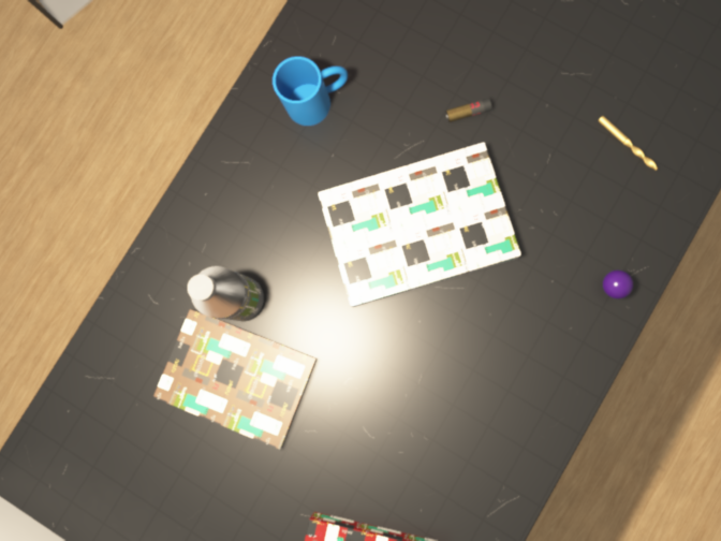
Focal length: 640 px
Query: How far away from the viewer does the mug near <300, 85> sit? Answer in mm. Tell me briefly.
Result: 969 millimeters from the camera.
Query: Depth reading at the ball near <617, 283>? Answer in mm. Tell me briefly.
Result: 856 millimeters from the camera.
Query: Tell me how far into the scene the spot at pixel <679, 186> sits, measured from the camera. Answer in mm. Tell me briefly.
Result: It's 901 millimeters away.
Query: Looking at this photo, would you say the spot at pixel <248, 48> is nearer to the camera than the spot at pixel <249, 365>?
Result: no
